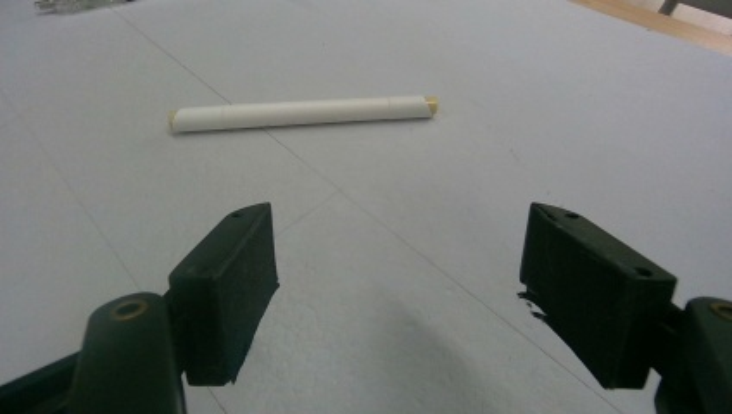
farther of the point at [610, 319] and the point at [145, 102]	point at [145, 102]
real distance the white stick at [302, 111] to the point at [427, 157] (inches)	3
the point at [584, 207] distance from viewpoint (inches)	7
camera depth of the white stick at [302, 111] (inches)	8
